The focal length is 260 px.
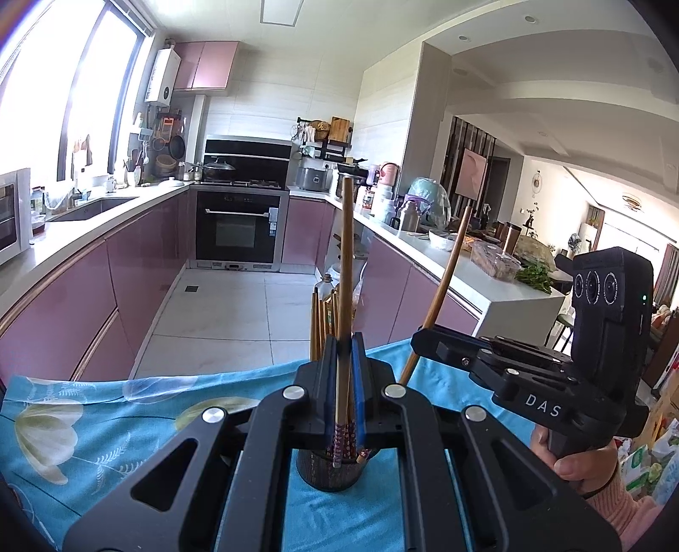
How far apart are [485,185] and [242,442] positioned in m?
4.465

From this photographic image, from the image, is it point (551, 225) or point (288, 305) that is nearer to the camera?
point (288, 305)

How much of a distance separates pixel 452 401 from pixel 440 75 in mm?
2069

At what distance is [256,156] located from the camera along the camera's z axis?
230.8 centimetres

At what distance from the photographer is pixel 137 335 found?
1021mm

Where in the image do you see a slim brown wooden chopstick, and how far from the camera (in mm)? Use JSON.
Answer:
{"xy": [345, 297], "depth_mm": 117}

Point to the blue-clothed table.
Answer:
(127,408)

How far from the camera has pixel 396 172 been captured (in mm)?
1671

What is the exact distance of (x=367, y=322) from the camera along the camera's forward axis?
142.3 cm

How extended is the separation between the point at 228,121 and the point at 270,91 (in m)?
0.534

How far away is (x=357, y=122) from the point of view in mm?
2481

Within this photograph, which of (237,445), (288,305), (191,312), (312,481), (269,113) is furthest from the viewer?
(269,113)

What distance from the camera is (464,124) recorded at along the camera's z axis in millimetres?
3010

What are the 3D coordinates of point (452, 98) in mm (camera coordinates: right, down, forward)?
(1346, -2146, 2452)

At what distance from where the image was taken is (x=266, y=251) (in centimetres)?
234.4

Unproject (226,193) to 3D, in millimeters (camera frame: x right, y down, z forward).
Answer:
(-986, -691, 2014)

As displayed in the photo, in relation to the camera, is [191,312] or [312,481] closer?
[312,481]

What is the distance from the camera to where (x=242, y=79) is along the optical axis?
6.590 feet

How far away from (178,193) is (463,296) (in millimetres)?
1920
